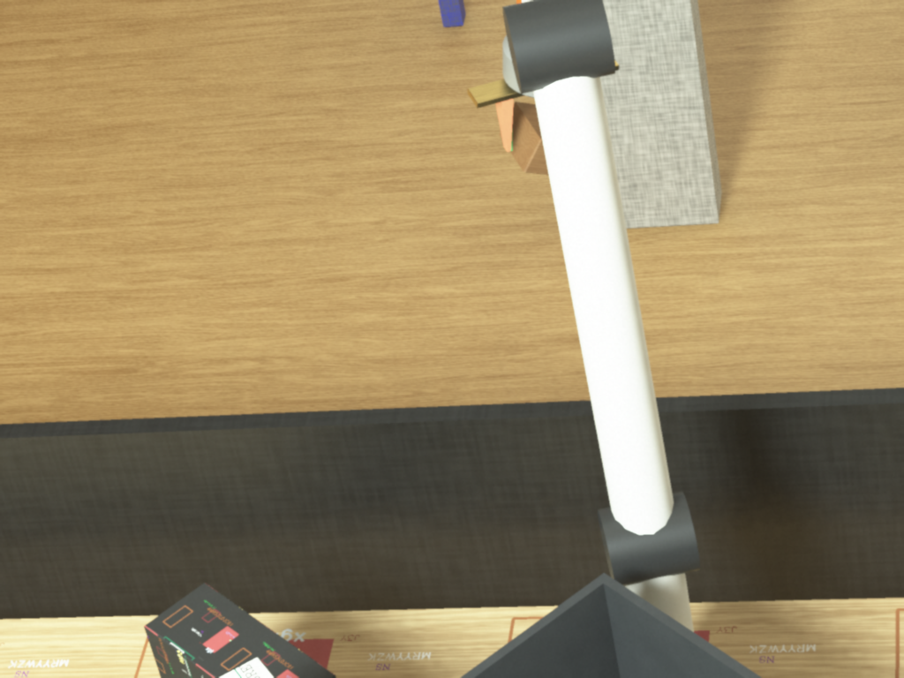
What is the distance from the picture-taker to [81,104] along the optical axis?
4250 millimetres

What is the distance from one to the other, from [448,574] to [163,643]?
1.355 ft

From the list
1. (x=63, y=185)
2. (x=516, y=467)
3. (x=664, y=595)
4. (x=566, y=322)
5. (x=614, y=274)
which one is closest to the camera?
(x=614, y=274)

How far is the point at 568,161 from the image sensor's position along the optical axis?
6.095 ft

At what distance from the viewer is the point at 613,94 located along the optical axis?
358.9cm

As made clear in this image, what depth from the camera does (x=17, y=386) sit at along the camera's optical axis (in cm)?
368.0

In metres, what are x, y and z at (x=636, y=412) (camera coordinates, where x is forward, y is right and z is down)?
(1.957, 0.137, 0.055)

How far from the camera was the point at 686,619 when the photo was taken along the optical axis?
6.795ft

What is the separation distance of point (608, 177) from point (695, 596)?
1.964 ft

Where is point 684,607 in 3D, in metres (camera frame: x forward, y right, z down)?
(2.063, 0.183, 0.211)

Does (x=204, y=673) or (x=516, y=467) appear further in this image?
(x=516, y=467)

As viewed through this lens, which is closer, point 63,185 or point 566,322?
point 566,322

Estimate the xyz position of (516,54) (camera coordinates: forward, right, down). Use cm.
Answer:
(180.7, 4.5, -19.6)

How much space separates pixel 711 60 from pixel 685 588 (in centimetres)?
208.8

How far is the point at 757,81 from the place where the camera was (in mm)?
3975

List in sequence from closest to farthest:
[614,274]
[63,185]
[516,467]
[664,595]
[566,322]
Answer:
[614,274] → [664,595] → [516,467] → [566,322] → [63,185]

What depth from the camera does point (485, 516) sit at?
2.322 metres

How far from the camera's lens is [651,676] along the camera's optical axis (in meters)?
1.974

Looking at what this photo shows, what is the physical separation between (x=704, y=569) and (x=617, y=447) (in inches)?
15.32

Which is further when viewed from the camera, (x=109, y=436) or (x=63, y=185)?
(x=63, y=185)

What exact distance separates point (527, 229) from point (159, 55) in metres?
0.870

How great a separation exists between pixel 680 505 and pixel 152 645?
0.424 metres

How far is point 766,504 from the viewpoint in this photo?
226.9cm
